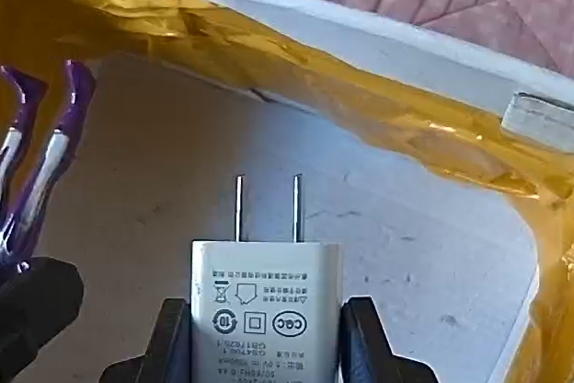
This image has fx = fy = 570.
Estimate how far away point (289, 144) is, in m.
0.23
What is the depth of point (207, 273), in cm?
11.2
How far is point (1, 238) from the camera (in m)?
0.15
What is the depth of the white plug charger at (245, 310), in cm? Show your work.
Real span ~ 2.9 cm
Opposite edges: (190, 310), (338, 310)
Span in pixels = 338 - 190 = 148 px
Depth = focal length * real span / span in pixels = 570 * 2.9 / 148 = 11.2 cm
